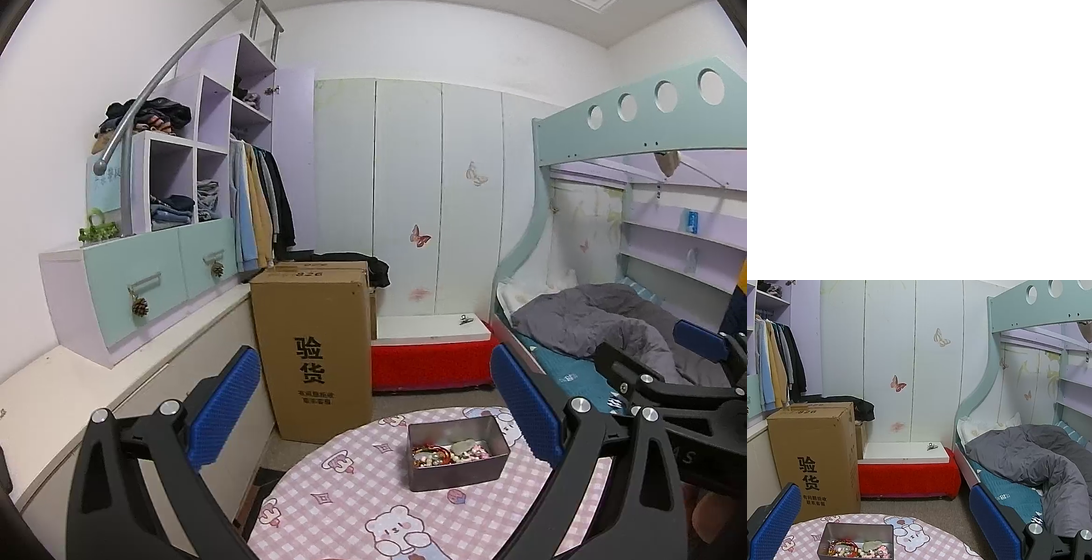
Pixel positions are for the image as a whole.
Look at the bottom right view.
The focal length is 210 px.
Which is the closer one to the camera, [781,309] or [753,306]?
[753,306]

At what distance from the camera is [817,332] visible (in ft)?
4.496

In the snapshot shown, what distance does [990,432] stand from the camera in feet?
5.294

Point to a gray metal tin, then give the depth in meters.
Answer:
[856, 547], 0.377 meters

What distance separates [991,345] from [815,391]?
58.43 inches

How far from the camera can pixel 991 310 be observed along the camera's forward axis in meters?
1.511

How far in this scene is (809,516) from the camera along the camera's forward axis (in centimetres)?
109.7

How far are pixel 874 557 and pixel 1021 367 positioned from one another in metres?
1.867

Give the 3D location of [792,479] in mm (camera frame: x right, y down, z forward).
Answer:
(-718, 343, 1012)

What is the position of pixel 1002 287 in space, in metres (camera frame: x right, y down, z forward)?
(0.792, -1.165, 1.507)

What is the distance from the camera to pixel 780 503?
0.248 ft

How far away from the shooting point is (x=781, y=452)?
3.142 feet

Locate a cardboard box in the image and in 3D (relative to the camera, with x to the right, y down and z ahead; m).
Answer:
(817, 456), at (-0.526, 0.188, 0.990)

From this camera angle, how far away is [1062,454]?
3.943 feet

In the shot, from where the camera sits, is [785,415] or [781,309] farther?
[781,309]

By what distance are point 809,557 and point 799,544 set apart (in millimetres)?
50

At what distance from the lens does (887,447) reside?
167.6 centimetres

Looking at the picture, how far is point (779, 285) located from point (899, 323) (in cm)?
107.9

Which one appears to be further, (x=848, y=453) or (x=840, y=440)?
(x=848, y=453)
